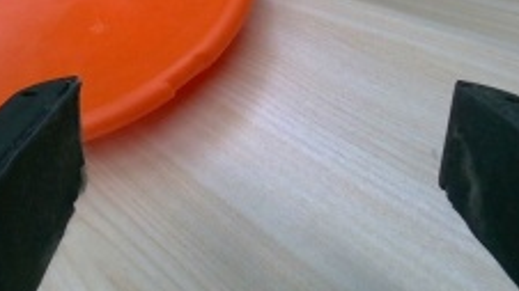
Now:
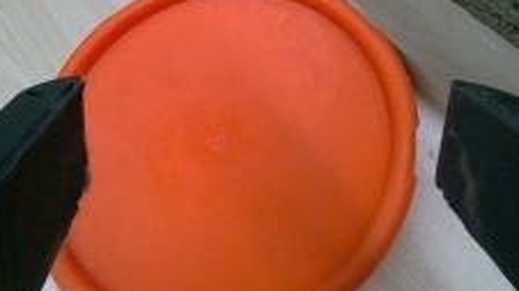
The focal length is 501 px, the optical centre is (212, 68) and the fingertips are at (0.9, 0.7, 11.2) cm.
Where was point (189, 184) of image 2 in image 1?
[76, 58]
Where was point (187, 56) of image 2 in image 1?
out of view
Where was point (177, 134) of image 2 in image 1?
[62, 31]
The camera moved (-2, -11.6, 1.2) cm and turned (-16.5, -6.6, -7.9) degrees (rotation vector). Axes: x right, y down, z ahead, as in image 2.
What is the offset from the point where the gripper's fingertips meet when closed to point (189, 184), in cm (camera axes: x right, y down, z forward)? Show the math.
In image 1: (76, 58)
Lens distortion: small
With the camera's turn undone = (76, 58) rotated by (16.5, 6.6, 7.9) degrees = (144, -105)
Parallax in y = -105 - 184 = -289 px
Pixels from centre = -105 - 68 = -173 px
Depth = (focal length * move down - pixels from centre * move ahead) / parallax = (501 * (-11.6) - (-173) * 1.2) / (-289) = (-5811.6 - (-207.6)) / (-289) = -5604 / (-289) = 19.4 cm
Right of the camera = (x - centre x) * depth / focal length = (189 - 212) * 19.4 / 501 = -0.9 cm
Down from the camera = (y - centre y) * depth / focal length = (184 - 68) * 19.4 / 501 = 4.5 cm
From the fingertips = (right, down, depth) - fingertips = (-0.9, 4.5, 19.4) - (0.9, 0.7, 11.2) = (-1.8, 3.8, 8.2) cm
Between the fingers? no
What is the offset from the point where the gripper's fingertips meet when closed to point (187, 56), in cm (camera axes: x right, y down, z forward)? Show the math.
In image 1: out of view, so can't triangulate
Depth by eye ≈ 21.5 cm
Right of the camera = (x - centre x) * depth / focal length = (187 - 212) * 21.5 / 501 = -1.1 cm
Down from the camera = (y - centre y) * depth / focal length = (56 - 68) * 21.5 / 501 = -0.5 cm
From the fingertips = (right, down, depth) - fingertips = (-1.1, -0.5, 21.5) - (0.9, 0.7, 11.2) = (-2.0, -1.2, 10.3) cm
Between the fingers? no
